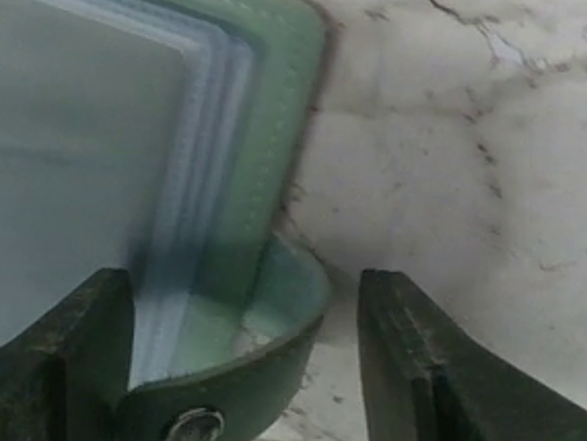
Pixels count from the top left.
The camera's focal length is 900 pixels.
The distance from the camera to the spot at pixel x=136, y=359 exceeds that to the spot at pixel x=581, y=194 by three centimetres.
A string stretched from the spot at pixel x=237, y=394 to the spot at pixel x=213, y=130 would measure four centimetres.
From the lens, the spot at pixel x=237, y=394 is about fourteen centimetres away.
In camera coordinates, the spot at pixel x=213, y=130 has a depth of fourteen centimetres.
The estimated depth of the spot at pixel x=122, y=223 from the camera is fifteen centimetres.
Looking through the camera, the spot at pixel x=246, y=128 is about fourteen centimetres away.
The distance between the lens and the spot at pixel x=392, y=126 is fourteen centimetres.
